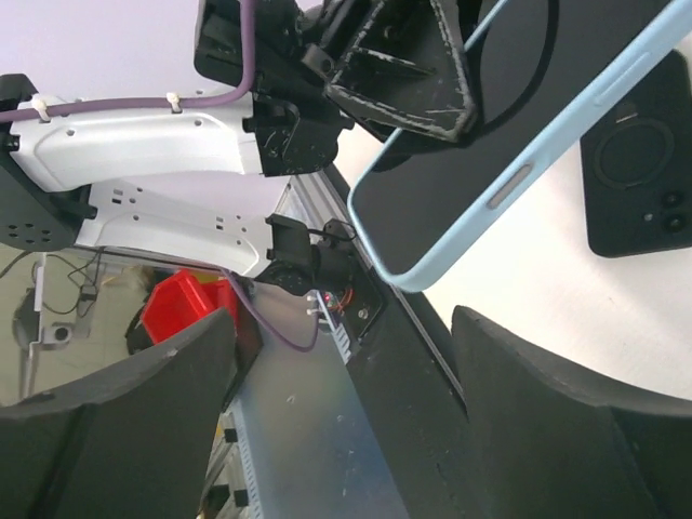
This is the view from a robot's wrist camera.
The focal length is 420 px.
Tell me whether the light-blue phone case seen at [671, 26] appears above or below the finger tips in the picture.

above

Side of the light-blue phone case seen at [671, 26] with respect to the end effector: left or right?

right

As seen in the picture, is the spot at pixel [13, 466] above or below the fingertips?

below

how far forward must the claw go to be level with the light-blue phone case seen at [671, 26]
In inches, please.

1.5 inches

